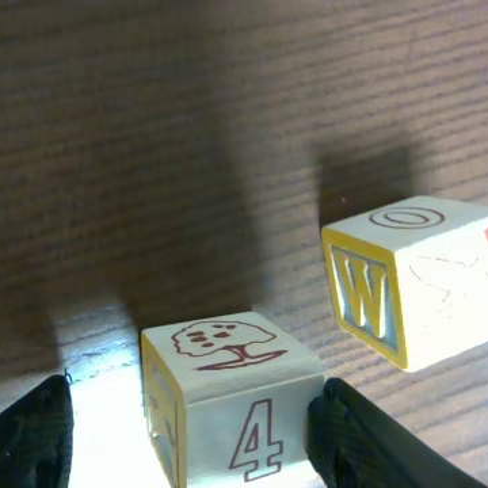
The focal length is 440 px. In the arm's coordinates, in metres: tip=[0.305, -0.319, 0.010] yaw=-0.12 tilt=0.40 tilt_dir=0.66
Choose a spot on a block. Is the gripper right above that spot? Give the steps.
Block: at (419, 255)
Going straight down, the gripper lands at: (191, 400)
Gap right in the picture ≈ 0.044 m
Gap up in the picture ≈ 0.033 m
Picture right, in the arm's axes = (cos(yaw), sin(yaw)) = (cos(-0.12), sin(-0.12)) = (0.993, -0.120)
Picture up, in the arm's axes = (-sin(yaw), cos(yaw)) = (0.120, 0.993)
Move = gap right × picture right + gap up × picture up = 0.044 × (0.993, -0.120) + 0.033 × (0.120, 0.993) = (0.048, 0.027) m
Goal = tip + move = (0.305, -0.319) + (0.048, 0.027) = (0.353, -0.292) m
Length of the move = √(0.048² + 0.027²) = 0.055 m
Lined up (within 0.02 m)? 0.055 ≥ 0.02, so no
